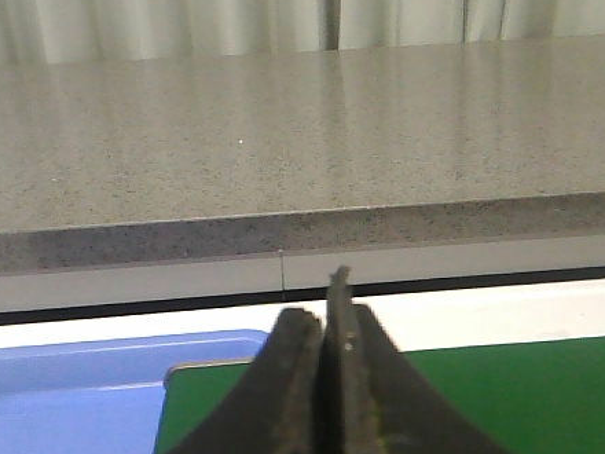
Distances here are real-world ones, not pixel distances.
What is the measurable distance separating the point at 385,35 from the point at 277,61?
22.9 cm

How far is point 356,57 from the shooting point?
1.141 metres

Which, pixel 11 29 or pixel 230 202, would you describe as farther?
pixel 11 29

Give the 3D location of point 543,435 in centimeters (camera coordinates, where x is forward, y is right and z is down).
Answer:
(38.6, 13.7, 11.8)

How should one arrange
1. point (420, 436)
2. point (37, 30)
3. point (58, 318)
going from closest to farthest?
point (420, 436), point (58, 318), point (37, 30)

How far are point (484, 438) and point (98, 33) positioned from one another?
1.217 meters

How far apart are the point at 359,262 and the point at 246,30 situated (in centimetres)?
68.3

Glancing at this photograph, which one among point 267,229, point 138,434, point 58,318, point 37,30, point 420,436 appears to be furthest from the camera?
point 37,30

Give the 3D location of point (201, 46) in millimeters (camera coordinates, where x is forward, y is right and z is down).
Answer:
(1196, -180, -323)

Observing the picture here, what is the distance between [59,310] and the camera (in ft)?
2.108

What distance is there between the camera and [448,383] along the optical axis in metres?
0.428

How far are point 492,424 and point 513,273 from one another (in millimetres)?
282

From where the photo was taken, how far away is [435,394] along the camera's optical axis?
87mm

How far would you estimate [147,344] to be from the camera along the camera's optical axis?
543 mm

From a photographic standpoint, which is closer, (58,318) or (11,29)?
(58,318)

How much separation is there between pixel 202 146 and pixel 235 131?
0.186 feet

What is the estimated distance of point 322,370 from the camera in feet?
0.356

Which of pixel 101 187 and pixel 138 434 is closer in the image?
pixel 138 434

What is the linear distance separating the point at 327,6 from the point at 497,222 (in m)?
0.714

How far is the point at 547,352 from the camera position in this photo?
44.8 cm

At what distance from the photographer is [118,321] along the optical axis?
63.0 cm

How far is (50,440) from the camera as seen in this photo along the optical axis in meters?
0.500

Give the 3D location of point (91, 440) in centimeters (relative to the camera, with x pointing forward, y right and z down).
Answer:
(49.7, -15.0, 15.2)
